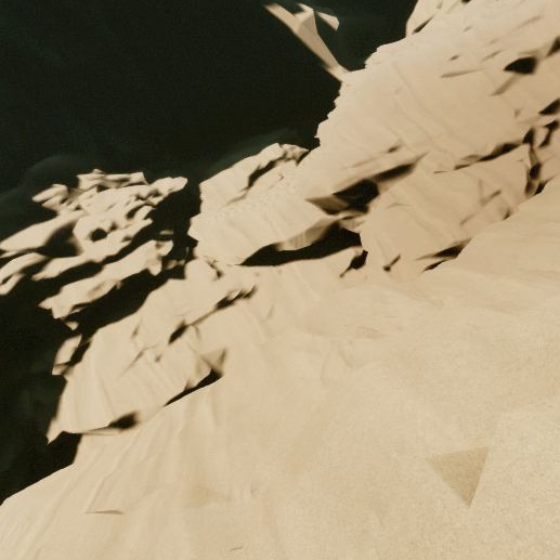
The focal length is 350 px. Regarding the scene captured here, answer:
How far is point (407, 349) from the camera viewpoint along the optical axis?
209 cm

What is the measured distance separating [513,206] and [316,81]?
37.8ft

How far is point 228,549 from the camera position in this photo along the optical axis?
277cm

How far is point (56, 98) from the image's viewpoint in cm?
1618

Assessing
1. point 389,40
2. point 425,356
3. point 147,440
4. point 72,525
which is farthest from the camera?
point 389,40

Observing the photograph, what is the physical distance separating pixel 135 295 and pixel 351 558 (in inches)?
469

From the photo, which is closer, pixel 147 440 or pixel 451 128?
pixel 147 440

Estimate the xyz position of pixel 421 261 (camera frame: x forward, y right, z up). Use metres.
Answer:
(10.40, 4.38, 0.54)

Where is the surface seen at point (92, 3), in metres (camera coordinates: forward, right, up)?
(15.45, -7.59, 11.23)

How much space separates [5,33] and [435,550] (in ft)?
69.2

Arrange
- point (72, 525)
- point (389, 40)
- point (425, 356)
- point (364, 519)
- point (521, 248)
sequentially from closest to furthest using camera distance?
point (364, 519)
point (425, 356)
point (72, 525)
point (521, 248)
point (389, 40)

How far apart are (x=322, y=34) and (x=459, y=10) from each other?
722cm

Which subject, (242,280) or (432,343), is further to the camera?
(242,280)

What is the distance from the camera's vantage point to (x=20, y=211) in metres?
12.9

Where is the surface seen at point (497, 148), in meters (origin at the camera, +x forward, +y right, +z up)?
(11.07, 7.11, 4.23)

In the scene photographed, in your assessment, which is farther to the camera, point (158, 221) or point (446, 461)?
point (158, 221)

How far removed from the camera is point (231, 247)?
12.1 m

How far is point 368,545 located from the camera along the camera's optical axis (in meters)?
1.39

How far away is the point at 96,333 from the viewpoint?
11384 millimetres

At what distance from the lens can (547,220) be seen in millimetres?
6289

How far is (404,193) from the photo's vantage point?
36.3ft

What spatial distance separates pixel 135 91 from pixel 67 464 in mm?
15142

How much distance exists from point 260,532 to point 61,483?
673cm
